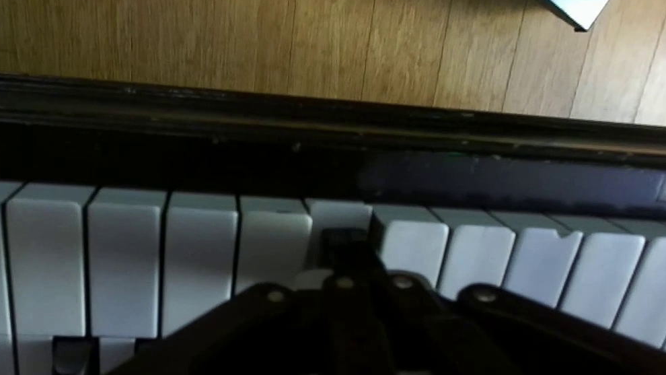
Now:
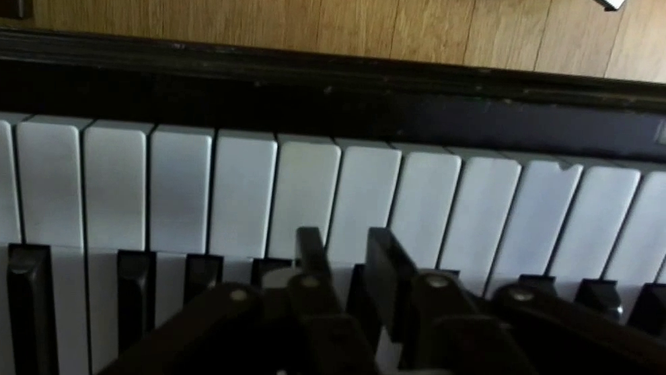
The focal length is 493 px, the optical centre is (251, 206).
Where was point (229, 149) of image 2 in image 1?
[181, 220]
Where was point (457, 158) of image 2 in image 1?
[444, 226]
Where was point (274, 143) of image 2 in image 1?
[234, 213]
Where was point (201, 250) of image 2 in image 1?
[152, 333]
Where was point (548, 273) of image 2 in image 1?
hidden
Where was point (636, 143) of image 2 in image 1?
[635, 199]
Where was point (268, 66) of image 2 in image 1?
[228, 118]
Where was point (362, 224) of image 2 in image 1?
hidden
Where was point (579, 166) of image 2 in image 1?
[579, 233]
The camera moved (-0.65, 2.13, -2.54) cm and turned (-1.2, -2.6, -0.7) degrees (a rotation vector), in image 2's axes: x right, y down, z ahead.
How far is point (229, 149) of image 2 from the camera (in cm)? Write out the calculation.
Match in image 1: (181, 220)
Lens distortion: small
Corrected for the turn = (181, 220) rotated by (1.2, 2.6, 0.7) degrees = (204, 209)
Parallax in y = 209 - 149 = 60 px
Pixels from centre = 209 - 206 = 3 px
Depth = (focal length * move down - pixels from centre * move ahead) / parallax = (493 * 2.13 - 3 * (-2.54)) / 60 = (1050.09 - (-7.62)) / 60 = 1057.71 / 60 = 17.6 cm
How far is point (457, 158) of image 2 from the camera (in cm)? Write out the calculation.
Match in image 1: (444, 226)
Lens distortion: small
Corrected for the turn = (444, 226) rotated by (1.2, 2.6, 0.7) degrees = (470, 218)
Parallax in y = 218 - 158 = 60 px
Pixels from centre = 218 - 206 = 12 px
Depth = (focal length * move down - pixels from centre * move ahead) / parallax = (493 * 2.13 - 12 * (-2.54)) / 60 = (1050.09 - (-30.48)) / 60 = 1080.57 / 60 = 18.0 cm
